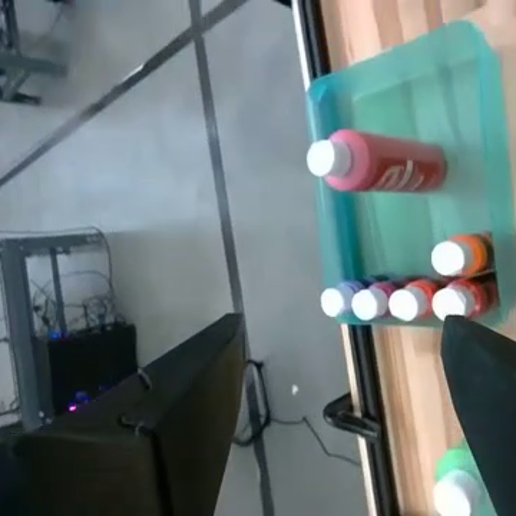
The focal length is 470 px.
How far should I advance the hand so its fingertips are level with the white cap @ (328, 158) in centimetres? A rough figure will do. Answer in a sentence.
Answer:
In the pointing direction, the distance still to close between the jaws and the white cap @ (328, 158) is 26 cm.
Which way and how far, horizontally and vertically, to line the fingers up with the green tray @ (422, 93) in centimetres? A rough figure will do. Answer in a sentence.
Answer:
In its own frame, the gripper should go toward the green tray by 10 cm right and 6 cm up.
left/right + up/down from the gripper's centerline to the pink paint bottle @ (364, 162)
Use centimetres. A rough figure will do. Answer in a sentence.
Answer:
Lining the jaws up with the pink paint bottle @ (364, 162) requires a translation of 3 cm right and 0 cm up.
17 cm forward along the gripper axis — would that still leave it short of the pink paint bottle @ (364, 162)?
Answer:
Yes
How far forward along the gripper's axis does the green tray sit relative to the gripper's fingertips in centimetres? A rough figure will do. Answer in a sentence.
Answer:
The gripper's remaining advance to be level with the green tray is 40 cm.
